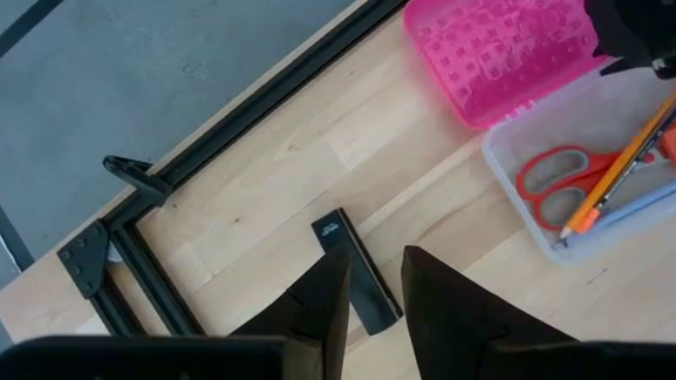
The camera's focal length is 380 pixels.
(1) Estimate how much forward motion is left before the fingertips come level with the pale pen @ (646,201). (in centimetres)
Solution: 22.8 cm
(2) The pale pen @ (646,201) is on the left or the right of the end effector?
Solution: right
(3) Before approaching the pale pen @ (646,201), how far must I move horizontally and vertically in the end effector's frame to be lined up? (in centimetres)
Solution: 26.8 cm to the right and 6.3 cm down
